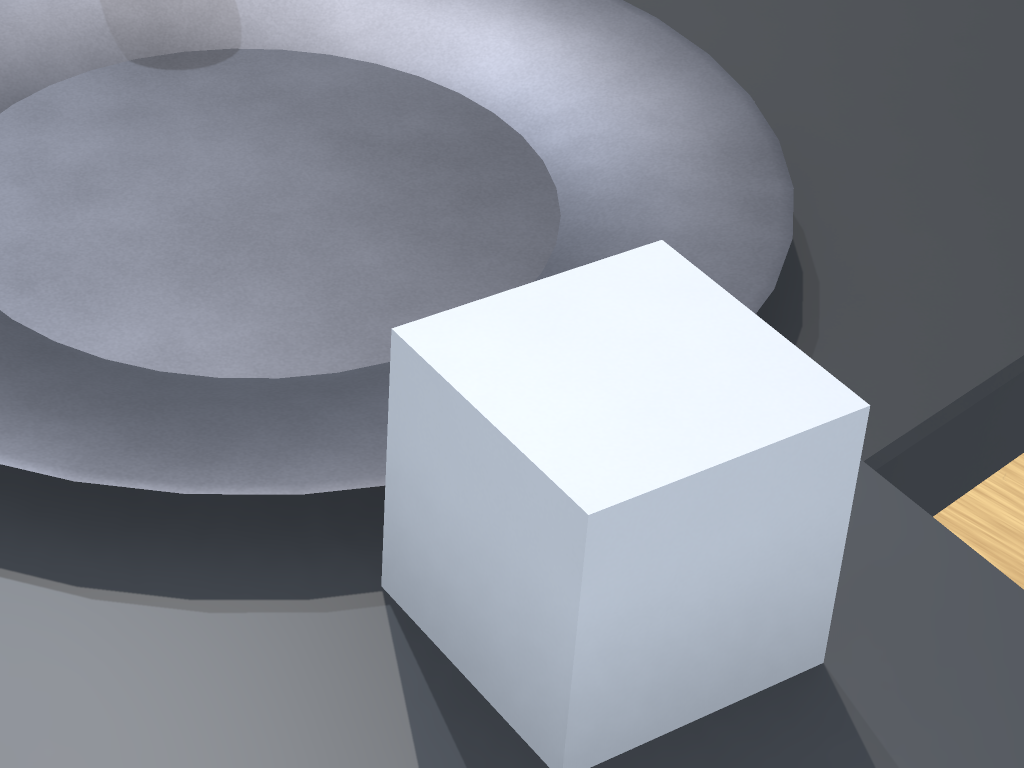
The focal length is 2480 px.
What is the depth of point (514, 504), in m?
0.395
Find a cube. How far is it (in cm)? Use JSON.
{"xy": [616, 500], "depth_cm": 38.0}
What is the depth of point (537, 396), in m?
0.400
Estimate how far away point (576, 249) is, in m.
0.530
